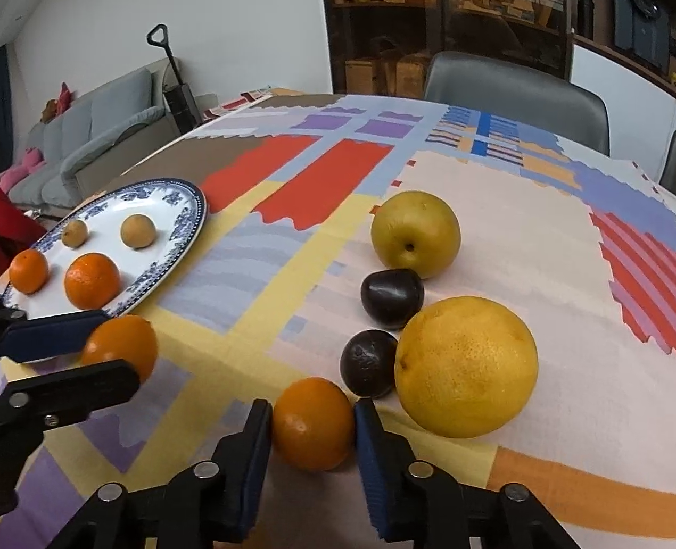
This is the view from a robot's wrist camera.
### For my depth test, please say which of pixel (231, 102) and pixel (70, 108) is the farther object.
It would be pixel (70, 108).

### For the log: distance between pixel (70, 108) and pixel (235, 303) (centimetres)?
Estimated: 320.8 centimetres.

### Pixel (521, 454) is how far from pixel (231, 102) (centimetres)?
Roughly 164.4 centimetres in a straight line.

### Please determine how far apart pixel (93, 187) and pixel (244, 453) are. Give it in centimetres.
Close to 187.6 centimetres.

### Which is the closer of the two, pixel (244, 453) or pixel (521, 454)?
The nearer one is pixel (244, 453).

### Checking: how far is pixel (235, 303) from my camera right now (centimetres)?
Roughly 17.2 centimetres.

